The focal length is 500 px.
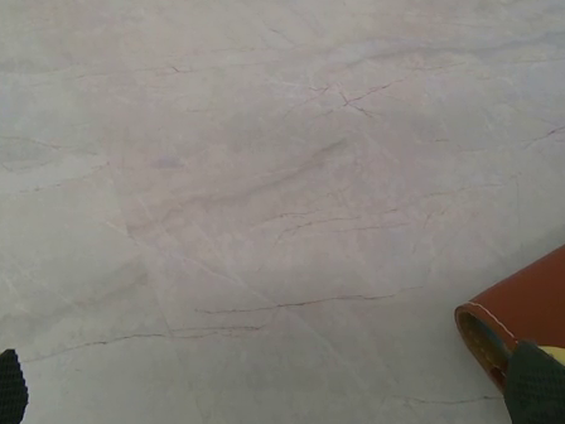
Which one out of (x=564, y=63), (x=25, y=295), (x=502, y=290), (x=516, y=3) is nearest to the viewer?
(x=502, y=290)

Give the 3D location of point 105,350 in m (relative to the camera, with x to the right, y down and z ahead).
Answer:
(-0.059, 0.046, 0.163)

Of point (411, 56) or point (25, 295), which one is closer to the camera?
point (25, 295)

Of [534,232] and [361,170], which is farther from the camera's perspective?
[361,170]

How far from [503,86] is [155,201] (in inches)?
6.25

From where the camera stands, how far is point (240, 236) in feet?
0.608

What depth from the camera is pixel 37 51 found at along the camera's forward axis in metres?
0.260

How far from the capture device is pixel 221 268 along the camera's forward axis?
0.585ft

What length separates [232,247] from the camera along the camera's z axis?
18.2cm

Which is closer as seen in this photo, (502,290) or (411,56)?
(502,290)

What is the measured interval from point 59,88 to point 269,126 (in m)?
0.112

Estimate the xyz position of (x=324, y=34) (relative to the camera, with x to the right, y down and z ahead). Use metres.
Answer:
(0.021, -0.091, 0.250)

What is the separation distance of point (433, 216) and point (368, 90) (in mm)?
71

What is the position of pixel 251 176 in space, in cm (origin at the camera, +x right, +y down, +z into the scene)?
(-1.3, -1.5, 20.1)

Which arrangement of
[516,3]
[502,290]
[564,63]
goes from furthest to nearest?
[516,3]
[564,63]
[502,290]

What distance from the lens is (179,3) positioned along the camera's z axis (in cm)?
27.6

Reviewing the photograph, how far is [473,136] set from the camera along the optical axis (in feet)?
0.673

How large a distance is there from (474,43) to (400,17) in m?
0.040

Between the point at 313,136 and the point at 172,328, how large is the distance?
98mm

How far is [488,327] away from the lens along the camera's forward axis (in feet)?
0.491

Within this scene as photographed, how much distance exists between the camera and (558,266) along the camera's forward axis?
15.2cm

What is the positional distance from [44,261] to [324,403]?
115mm

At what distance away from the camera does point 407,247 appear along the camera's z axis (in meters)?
0.178
